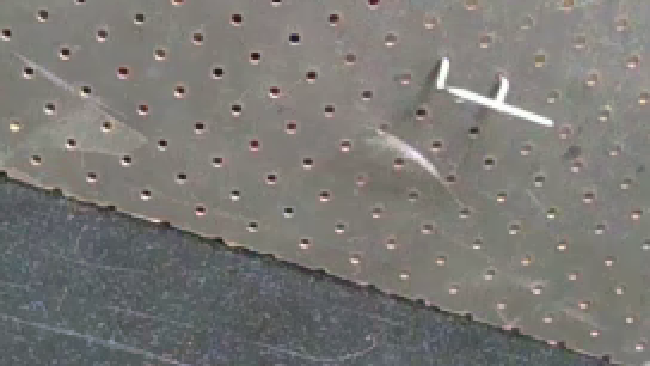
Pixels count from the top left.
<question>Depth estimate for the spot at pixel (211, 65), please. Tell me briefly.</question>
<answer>13.0 in from the camera.</answer>
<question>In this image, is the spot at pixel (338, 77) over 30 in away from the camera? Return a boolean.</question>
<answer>false</answer>
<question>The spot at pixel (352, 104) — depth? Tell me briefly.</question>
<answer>Depth: 13.5 in.</answer>
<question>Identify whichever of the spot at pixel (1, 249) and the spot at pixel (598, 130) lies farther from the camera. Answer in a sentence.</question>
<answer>The spot at pixel (598, 130) lies farther out.</answer>
